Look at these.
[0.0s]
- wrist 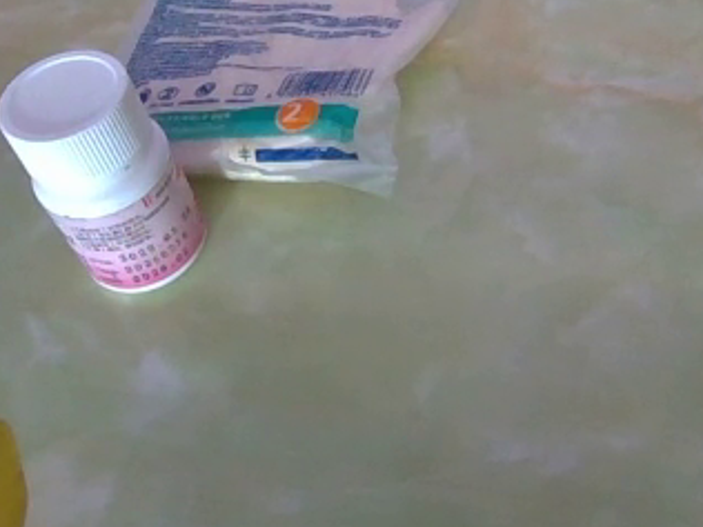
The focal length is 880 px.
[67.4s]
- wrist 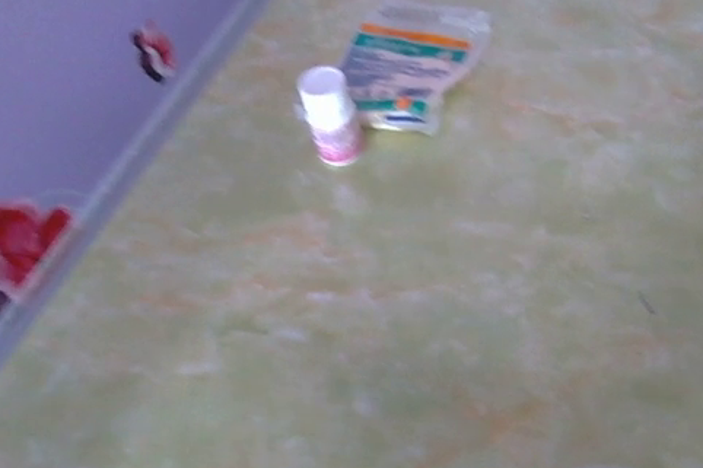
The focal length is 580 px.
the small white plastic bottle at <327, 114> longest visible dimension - 0.056 metres
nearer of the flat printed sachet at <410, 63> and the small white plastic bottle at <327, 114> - the small white plastic bottle
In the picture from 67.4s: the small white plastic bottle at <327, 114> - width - 0.028 metres
